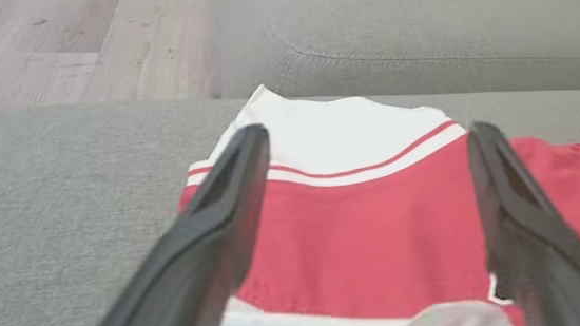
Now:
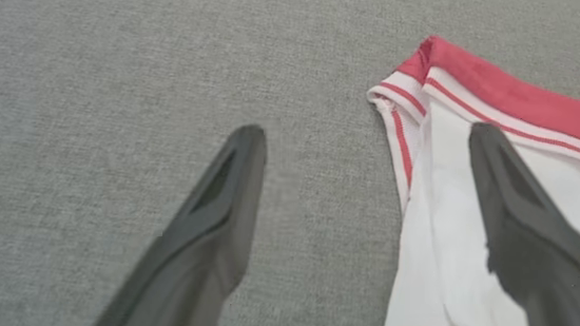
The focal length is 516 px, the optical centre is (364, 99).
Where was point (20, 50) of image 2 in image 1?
out of view
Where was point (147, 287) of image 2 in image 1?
on the gripper
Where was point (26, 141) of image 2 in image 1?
out of view
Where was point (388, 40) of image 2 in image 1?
out of view
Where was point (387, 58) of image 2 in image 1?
out of view
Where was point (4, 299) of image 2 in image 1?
out of view
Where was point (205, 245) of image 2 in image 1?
on the gripper
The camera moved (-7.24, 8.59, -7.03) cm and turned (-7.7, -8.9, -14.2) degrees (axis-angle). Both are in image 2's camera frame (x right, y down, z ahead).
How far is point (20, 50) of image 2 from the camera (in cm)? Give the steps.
Same point in image 1: out of view, so can't triangulate
Depth: about 21.2 cm
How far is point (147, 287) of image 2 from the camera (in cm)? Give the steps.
Same point in image 1: it moves with the camera, so can't triangulate
Depth: about 6.7 cm
